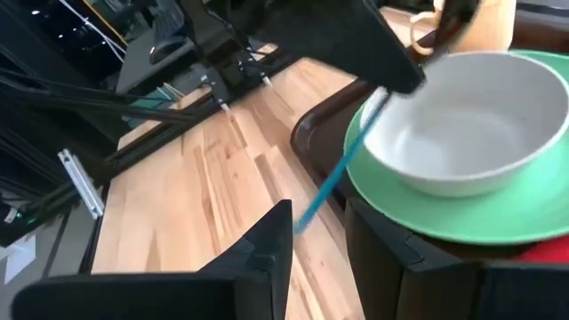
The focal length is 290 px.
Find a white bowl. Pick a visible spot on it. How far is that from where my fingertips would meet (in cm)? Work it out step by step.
Where the fingertips would meet: at (316, 209), depth ≈ 10.9 cm
White bowl: at (459, 133), depth ≈ 32.1 cm
Forward = object depth − fingertip depth = 32.1 − 10.9 = 21.2 cm
Right of the fingertips ≈ 18.1 cm
Down from the fingertips ≈ -4.9 cm
Total distance = √(forward² + right² + down²) = √(21.2² + 18.1² + (-4.9)²) = 28.3 cm
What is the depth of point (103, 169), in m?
0.631
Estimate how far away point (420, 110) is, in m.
0.342
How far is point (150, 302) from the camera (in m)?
0.035
